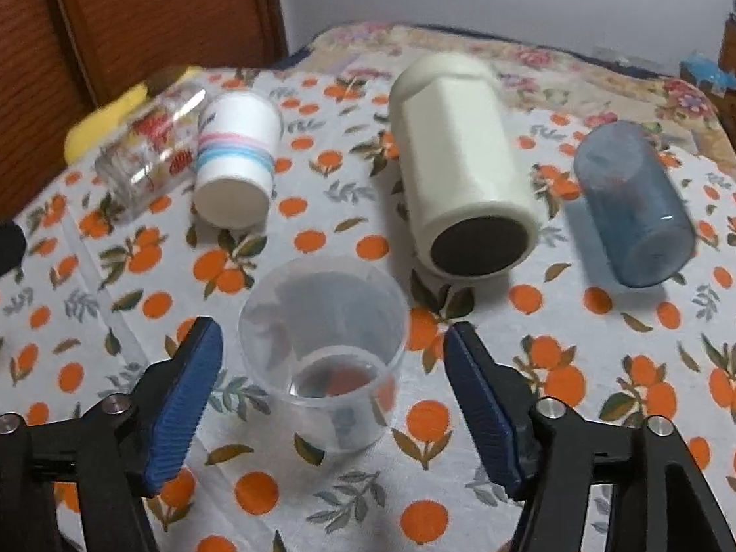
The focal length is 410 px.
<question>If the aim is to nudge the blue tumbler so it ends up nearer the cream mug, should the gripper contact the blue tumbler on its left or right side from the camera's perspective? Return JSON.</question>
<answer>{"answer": "right"}</answer>
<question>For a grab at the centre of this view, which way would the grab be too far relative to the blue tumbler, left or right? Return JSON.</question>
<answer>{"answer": "left"}</answer>
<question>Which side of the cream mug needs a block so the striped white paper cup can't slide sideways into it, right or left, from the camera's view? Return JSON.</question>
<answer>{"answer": "left"}</answer>
